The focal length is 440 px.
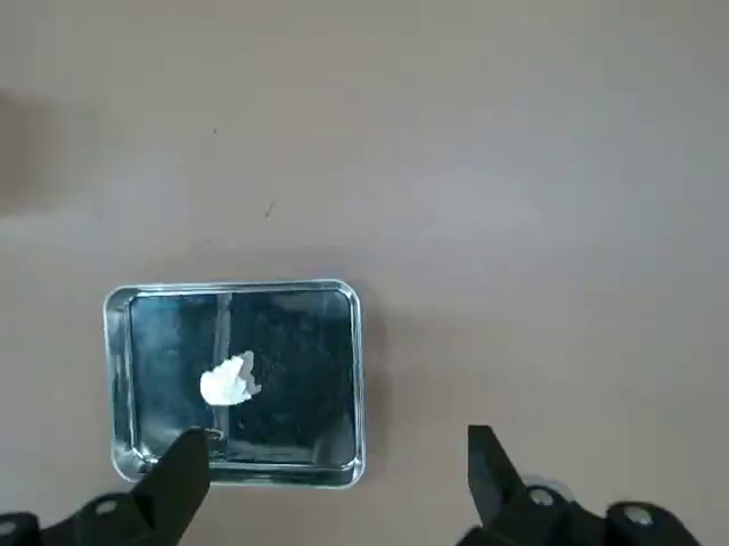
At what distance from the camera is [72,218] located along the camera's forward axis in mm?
469

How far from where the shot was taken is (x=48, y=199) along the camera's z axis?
1.549 feet

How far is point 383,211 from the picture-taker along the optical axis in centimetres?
42.6

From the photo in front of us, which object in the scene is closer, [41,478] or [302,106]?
[302,106]

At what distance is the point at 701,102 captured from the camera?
384mm

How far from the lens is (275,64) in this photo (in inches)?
17.10

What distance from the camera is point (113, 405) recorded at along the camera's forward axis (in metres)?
0.46

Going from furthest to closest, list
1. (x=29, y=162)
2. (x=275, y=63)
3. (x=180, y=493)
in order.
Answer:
1. (x=29, y=162)
2. (x=275, y=63)
3. (x=180, y=493)

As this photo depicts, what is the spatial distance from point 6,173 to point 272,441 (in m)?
0.41

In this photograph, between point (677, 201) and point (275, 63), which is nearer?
point (677, 201)

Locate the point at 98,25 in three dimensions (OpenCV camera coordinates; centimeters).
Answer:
(-27.9, -26.1, 45.7)

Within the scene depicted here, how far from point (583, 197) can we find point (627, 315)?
11.5cm

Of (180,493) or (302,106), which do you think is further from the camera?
(302,106)

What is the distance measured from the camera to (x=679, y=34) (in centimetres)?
38.4

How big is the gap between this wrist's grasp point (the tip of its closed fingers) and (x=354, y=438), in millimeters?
299

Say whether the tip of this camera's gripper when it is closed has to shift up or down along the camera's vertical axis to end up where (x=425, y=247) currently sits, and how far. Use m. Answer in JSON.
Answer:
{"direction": "up", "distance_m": 0.081}

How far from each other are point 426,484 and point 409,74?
396 millimetres

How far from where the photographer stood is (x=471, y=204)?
415 millimetres

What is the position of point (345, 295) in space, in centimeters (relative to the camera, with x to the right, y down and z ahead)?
(-2.0, 2.0, 43.1)

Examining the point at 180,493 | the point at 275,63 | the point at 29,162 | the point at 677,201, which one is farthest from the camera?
the point at 29,162

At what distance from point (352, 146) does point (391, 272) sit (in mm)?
128

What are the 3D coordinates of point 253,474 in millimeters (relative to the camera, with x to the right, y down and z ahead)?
(-114, 202, 443)

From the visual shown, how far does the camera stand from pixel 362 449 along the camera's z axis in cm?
43.2

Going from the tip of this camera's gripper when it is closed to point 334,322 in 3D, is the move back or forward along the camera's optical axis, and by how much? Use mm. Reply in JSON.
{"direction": "forward", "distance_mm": 277}

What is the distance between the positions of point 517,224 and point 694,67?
20.1 centimetres

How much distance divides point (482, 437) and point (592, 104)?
38.0 cm

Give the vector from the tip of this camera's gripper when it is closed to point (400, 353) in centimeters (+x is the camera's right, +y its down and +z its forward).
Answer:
(4.2, 2.1, 27.3)
